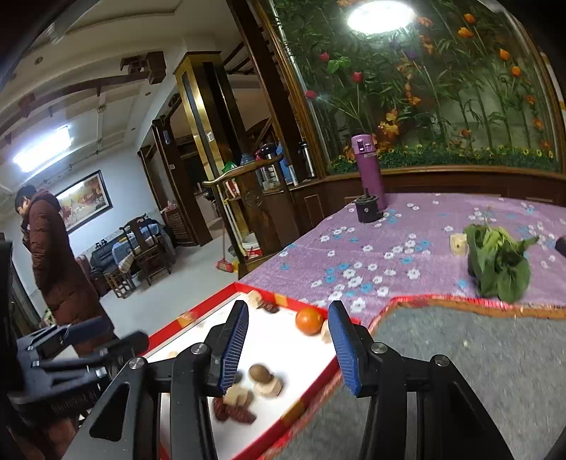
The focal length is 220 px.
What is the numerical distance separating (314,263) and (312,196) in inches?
49.26

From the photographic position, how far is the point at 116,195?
3.83 metres

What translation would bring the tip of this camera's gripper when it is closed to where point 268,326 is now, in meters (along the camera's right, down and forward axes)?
(-0.025, 0.075, 0.184)

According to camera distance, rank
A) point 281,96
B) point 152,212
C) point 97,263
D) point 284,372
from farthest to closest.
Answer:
point 152,212
point 97,263
point 281,96
point 284,372

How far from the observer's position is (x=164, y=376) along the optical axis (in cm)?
6.3

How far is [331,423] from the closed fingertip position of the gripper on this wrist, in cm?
13.0

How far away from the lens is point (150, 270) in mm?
3156

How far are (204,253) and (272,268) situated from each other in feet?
10.32

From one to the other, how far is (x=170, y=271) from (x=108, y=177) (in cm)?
307.5

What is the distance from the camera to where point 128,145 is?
3.81m

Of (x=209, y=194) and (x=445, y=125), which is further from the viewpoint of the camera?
(x=209, y=194)

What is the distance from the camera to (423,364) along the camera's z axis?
6.5 centimetres

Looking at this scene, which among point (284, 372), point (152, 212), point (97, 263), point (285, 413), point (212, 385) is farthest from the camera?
point (152, 212)

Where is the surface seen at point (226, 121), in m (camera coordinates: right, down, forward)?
(-0.634, -1.420, 2.016)

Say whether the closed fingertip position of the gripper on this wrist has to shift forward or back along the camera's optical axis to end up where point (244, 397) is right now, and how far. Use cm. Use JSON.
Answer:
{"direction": "forward", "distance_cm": 5.9}

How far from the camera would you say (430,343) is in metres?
0.19

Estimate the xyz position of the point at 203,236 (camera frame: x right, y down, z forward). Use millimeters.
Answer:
(-1514, -292, 3880)

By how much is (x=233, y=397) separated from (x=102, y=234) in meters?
5.29

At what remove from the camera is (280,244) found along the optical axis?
1.25m

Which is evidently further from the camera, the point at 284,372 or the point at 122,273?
the point at 122,273

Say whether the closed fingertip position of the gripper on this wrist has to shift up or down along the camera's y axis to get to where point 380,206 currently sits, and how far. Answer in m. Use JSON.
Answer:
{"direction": "up", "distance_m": 0.169}

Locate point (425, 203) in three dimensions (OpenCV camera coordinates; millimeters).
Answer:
(419, -144, 542)

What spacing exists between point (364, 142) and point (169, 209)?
4379 mm

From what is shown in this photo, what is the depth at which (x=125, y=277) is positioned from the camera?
2821mm

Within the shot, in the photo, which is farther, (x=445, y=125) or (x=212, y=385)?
(x=445, y=125)

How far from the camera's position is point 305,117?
1.36m

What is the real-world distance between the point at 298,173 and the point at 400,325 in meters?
1.62
